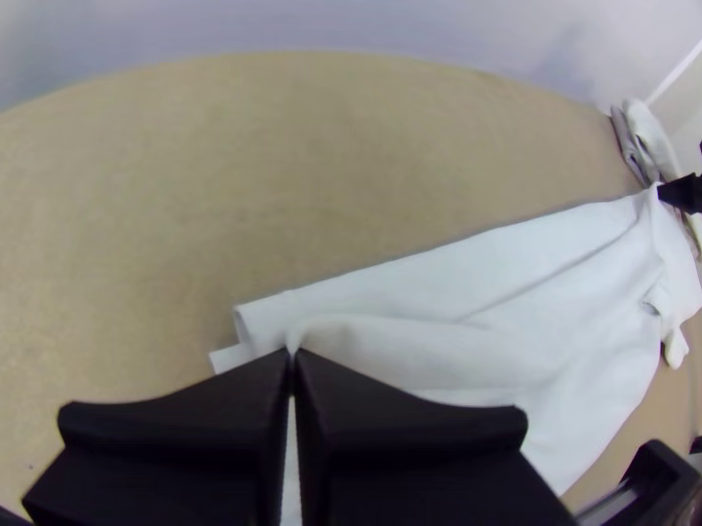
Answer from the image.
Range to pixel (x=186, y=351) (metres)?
0.134 m
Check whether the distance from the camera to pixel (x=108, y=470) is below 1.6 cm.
No
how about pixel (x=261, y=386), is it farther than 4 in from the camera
No
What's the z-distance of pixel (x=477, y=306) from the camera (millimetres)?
187 mm
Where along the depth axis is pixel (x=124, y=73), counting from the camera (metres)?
0.176 m
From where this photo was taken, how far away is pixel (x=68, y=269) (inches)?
4.9 in
